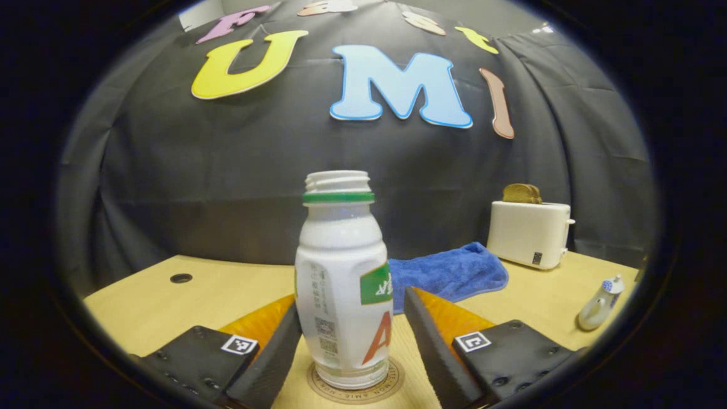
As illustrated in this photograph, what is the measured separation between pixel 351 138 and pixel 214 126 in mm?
379

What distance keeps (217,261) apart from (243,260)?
84 mm

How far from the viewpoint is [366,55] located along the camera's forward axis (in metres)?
0.43

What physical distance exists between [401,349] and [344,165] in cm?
41.1

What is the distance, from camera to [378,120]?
1.485ft

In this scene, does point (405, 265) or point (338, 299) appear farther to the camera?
point (405, 265)

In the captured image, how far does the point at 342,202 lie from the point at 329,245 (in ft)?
0.08

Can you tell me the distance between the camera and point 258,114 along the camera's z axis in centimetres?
41.2

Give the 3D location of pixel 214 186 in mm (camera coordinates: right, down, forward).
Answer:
(-378, -54, 409)

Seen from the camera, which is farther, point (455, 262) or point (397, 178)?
point (397, 178)

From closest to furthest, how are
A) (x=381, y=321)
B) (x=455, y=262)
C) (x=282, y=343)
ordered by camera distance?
(x=282, y=343)
(x=381, y=321)
(x=455, y=262)

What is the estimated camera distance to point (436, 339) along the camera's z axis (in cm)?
7.3

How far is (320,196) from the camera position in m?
0.10

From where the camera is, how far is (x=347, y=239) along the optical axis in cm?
9.9

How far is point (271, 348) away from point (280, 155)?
17.57 inches

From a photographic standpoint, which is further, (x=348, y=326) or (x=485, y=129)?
(x=485, y=129)

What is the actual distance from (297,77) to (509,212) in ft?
2.26

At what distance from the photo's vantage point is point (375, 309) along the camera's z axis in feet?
0.33

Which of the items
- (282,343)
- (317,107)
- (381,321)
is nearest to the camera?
(282,343)

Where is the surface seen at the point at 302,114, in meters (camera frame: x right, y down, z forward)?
(-0.143, -0.250, 0.428)

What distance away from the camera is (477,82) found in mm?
484

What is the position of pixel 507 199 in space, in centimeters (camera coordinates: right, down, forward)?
(39.9, -1.6, 45.6)

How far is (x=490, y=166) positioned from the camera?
50.3 cm
